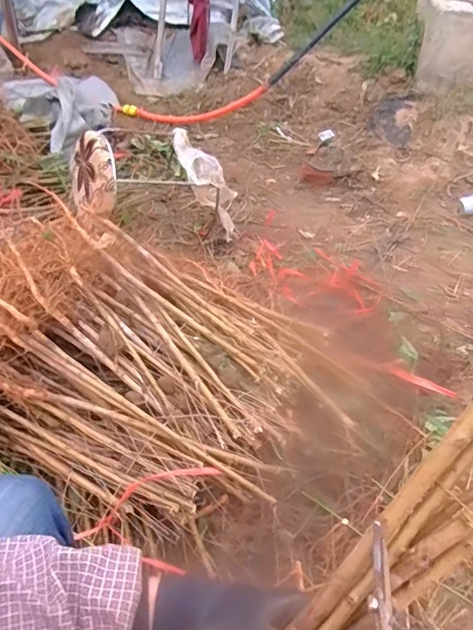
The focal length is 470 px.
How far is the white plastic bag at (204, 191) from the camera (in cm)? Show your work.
Endpoints: (174, 128), (234, 232)
Actual size ≈ 35.6 cm
Apparent size = √((234 − 174)² + (232 − 128)²) = 120 px
Depth = focal length × actual size ÷ apparent size = 470 × 35.6 ÷ 120 = 139.4 cm
